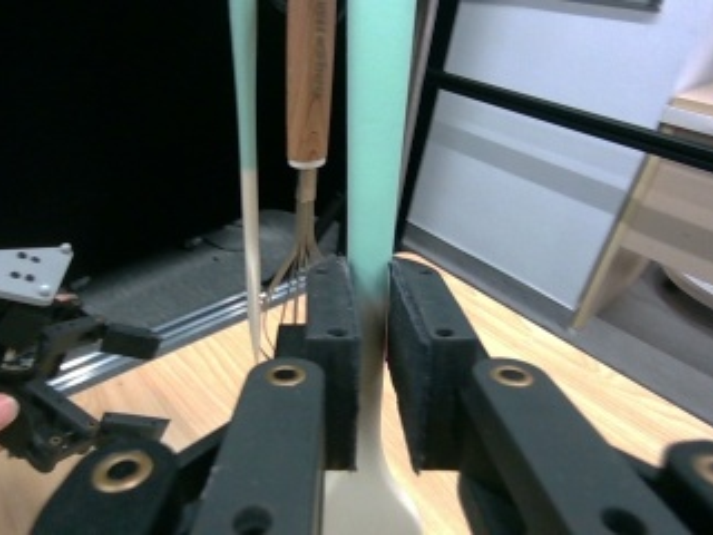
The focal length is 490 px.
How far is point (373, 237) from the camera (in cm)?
9.6
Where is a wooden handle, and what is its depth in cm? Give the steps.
Pixel: (308, 112)
Opposite edges: (288, 84), (330, 84)
Size in the image = 330 − 288 = 42 px
Physical size ≈ 1.6 cm
Distance from the camera = focal length × physical size / size in the image = 490 × 1.6 / 42 = 18.7 cm
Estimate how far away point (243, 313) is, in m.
1.49
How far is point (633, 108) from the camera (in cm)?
121.0
